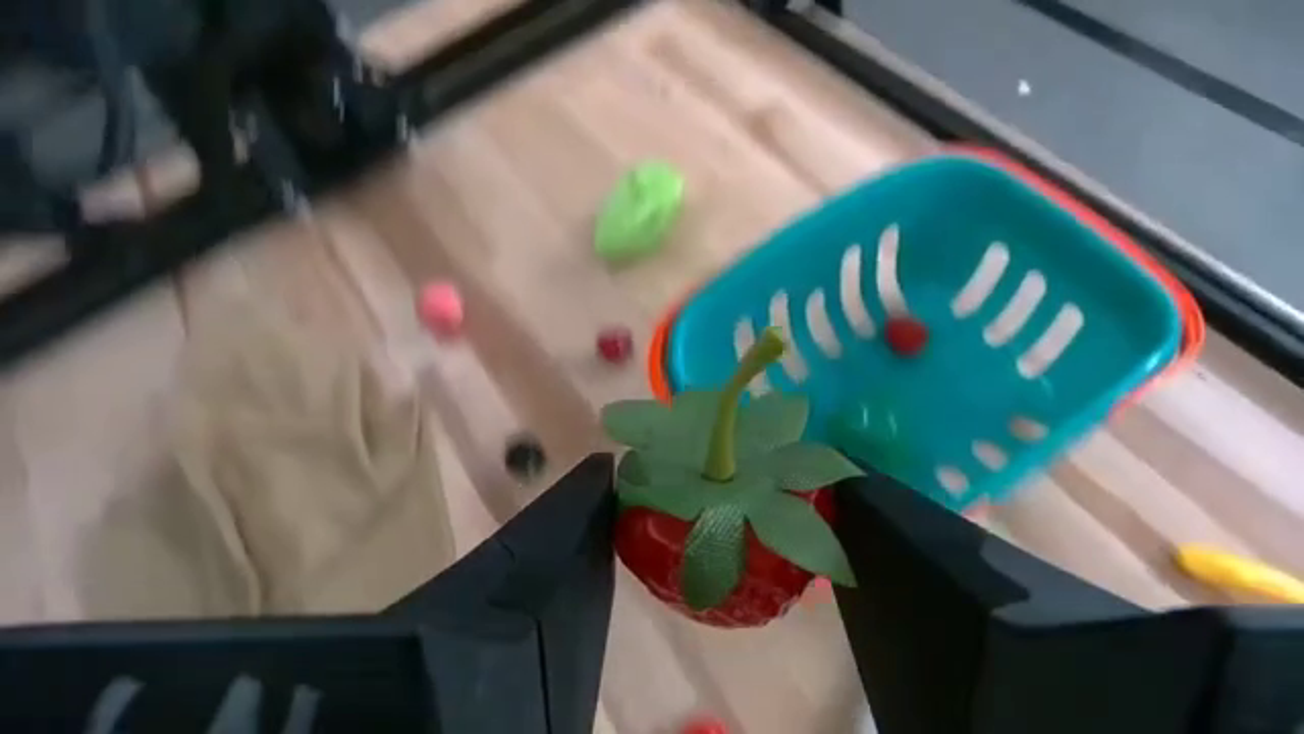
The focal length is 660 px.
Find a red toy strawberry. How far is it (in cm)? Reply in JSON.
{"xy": [726, 541], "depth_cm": 8.6}
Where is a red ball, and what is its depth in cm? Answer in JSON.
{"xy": [907, 333], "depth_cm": 40.3}
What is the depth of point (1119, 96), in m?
1.58
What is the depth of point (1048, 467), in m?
0.36
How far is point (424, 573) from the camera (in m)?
0.38
